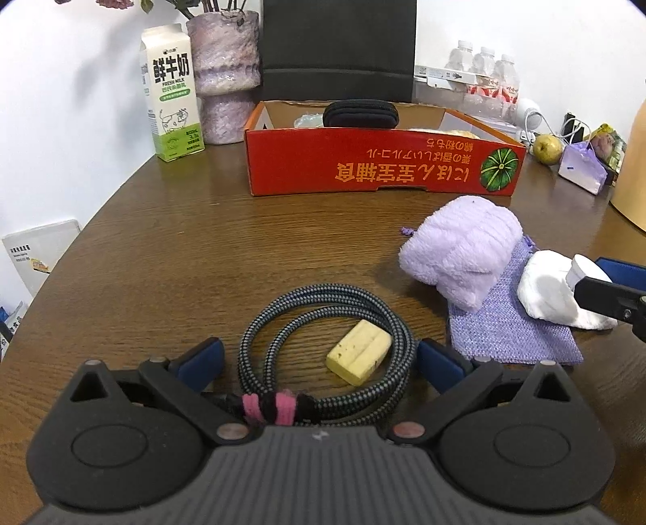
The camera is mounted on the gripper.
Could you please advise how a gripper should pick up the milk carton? Gently, keeping it upright
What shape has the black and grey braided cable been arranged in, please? It is coiled into a rough circle.
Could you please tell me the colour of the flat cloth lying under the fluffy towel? Purple
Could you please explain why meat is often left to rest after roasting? Resting helps the meat keep its juices when it is cut.
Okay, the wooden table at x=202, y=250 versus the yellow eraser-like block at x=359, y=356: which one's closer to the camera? The yellow eraser-like block.
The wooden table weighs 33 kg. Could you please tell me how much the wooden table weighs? The wooden table weighs 33 kg.
